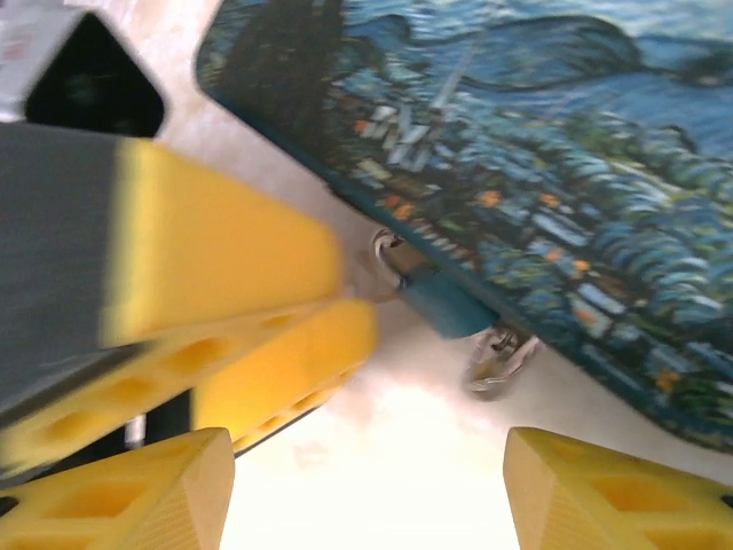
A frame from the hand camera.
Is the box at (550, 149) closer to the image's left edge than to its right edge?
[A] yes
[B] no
[B] no
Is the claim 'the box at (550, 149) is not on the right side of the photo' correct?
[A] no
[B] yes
[A] no
